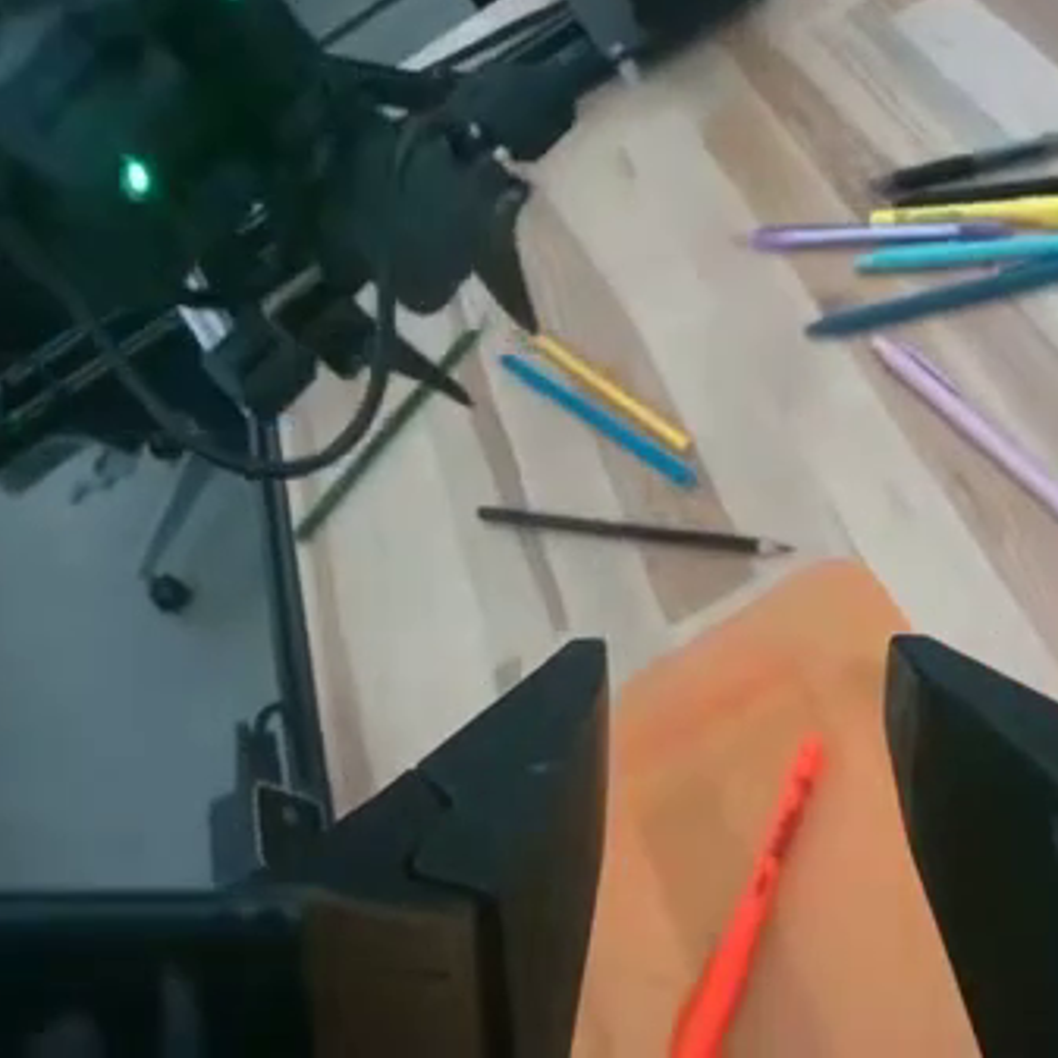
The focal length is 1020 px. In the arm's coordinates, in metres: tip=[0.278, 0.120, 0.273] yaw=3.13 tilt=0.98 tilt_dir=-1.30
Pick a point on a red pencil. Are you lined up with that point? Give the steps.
Red pencil: at (720, 990)
Going straight down, the gripper lands at: (1016, 986)
Gap right in the image: about -0.101 m
Gap up in the image: about 0.003 m
Image right, in the arm's axes = (cos(yaw), sin(yaw)) = (cos(3.13), sin(3.13)) = (-1.000, 0.012)
Image up, in the arm's axes = (-sin(yaw), cos(yaw)) = (-0.012, -1.000)
Move = gap right * image right + gap up * image up = -0.101 * (-1.000, 0.012) + 0.003 * (-0.012, -1.000) = (0.101, -0.004) m
New position = tip + move = (0.278, 0.120) + (0.101, -0.004) = (0.379, 0.116) m
Distance to move = sqrt(0.101^2 + (-0.004)^2) = 0.101 m
Lined up (within 0.02 m)? 0.101 >= 0.02, so no
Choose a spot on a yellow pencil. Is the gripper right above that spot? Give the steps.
Yellow pencil: at (635, 412)
Going straight down, the gripper lands at: (1016, 986)
Gap right in the image: about -0.140 m
Gap up in the image: about 0.277 m
Image right, in the arm's axes = (cos(yaw), sin(yaw)) = (cos(3.13), sin(3.13)) = (-1.000, 0.012)
Image up, in the arm's axes = (-sin(yaw), cos(yaw)) = (-0.012, -1.000)
Move = gap right * image right + gap up * image up = -0.140 * (-1.000, 0.012) + 0.277 * (-0.012, -1.000) = (0.137, -0.279) m
New position = tip + move = (0.278, 0.120) + (0.137, -0.279) = (0.415, -0.159) m
Distance to move = sqrt(0.137^2 + (-0.279)^2) = 0.311 m
Lined up (within 0.02 m)? 0.311 >= 0.02, so no
